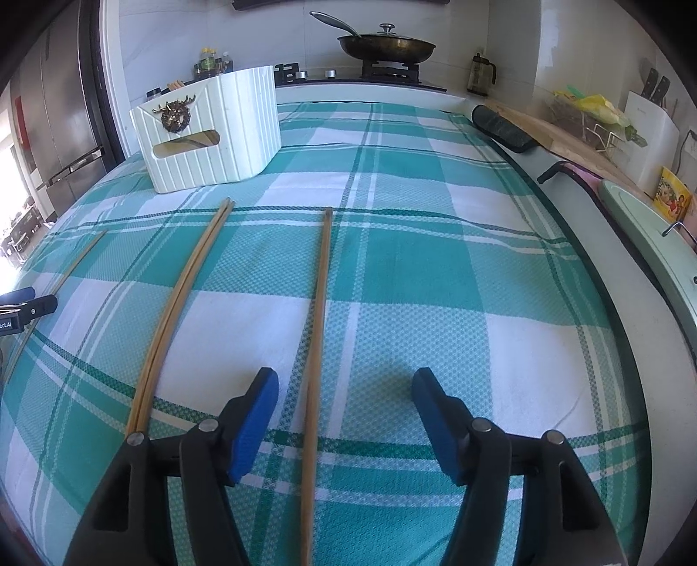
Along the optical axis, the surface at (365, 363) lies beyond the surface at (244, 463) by 2 inches.
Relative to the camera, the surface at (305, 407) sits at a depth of 4 inches.
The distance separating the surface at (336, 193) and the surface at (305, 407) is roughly 7 inches.
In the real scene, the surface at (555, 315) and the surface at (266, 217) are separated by 9 inches, point to point.
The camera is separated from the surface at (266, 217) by 8 inches.
